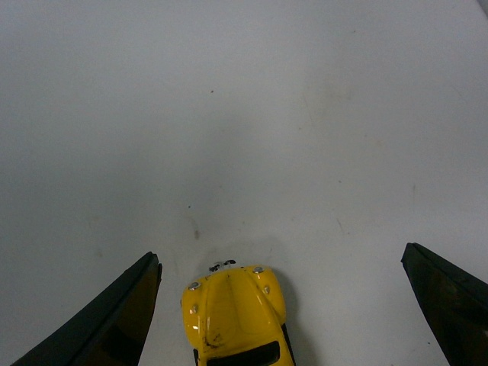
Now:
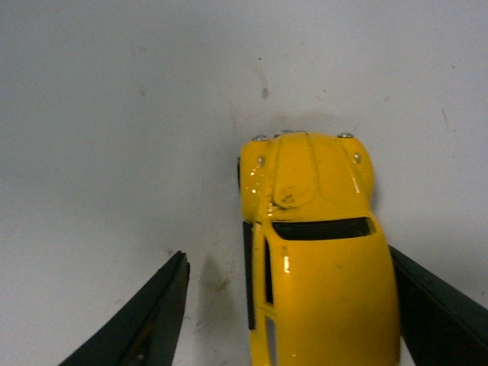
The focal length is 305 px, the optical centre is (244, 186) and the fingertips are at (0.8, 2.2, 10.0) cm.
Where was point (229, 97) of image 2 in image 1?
[169, 244]
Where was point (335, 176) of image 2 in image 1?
[249, 313]
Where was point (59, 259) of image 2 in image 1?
out of view
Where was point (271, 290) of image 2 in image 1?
out of view
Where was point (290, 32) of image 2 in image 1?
[210, 180]
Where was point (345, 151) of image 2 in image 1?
[257, 286]
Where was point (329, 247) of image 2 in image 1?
out of view
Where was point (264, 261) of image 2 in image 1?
out of view
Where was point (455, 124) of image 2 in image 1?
[348, 228]
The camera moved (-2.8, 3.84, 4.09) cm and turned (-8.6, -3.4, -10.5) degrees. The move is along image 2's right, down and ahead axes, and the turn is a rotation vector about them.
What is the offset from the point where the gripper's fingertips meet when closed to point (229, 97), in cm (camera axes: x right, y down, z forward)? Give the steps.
Match in image 1: (169, 244)
Lens distortion: small
With the camera's turn undone = (169, 244) rotated by (8.6, 3.4, 10.5) degrees = (184, 185)
Parallax in y = 185 − 97 = 88 px
Pixels from centre = 185 − 186 = -1 px
Depth = (focal length × move down − pixels from centre × move ahead) / parallax = (305 × 3.84 − (-1) × 4.09) / 88 = (1171.2 − (-4.09)) / 88 = 1175.29 / 88 = 13.4 cm
Right of the camera = (x − centre x) × depth / focal length = (229 − 244) × 13.4 / 305 = -0.7 cm
Down from the camera = (y − centre y) × depth / focal length = (97 − 186) × 13.4 / 305 = -3.9 cm
Offset = (right, down, depth) − fingertips = (-0.7, -3.9, 13.4) − (0.8, 2.2, 10.0) = (-1.5, -6.1, 3.4) cm
If I closed now, would that point be between the fingertips? no
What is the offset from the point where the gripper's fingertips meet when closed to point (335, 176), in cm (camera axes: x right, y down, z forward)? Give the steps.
Match in image 1: (249, 313)
Lens distortion: small
With the camera's turn undone = (249, 313) rotated by (8.6, 3.4, 10.5) degrees = (248, 263)
Parallax in x = 248 − 335 = -87 px
Pixels from centre = 248 − 244 = 4 px
Depth = (focal length × move right − pixels from centre × move ahead) / parallax = (305 × (-2.8) − 4 × 4.09) / (-87) = (-854 − 16.36) / (-87) = -870.36 / (-87) = 10.0 cm
Right of the camera = (x − centre x) × depth / focal length = (335 − 244) × 10.0 / 305 = 3.0 cm
Down from the camera = (y − centre y) × depth / focal length = (176 − 186) × 10.0 / 305 = -0.3 cm
Offset = (right, down, depth) − fingertips = (3.0, -0.3, 10.0) − (0.8, 2.2, 10.0) = (2.2, -2.5, 0.0) cm
If I closed now, would that point be between the fingertips? no
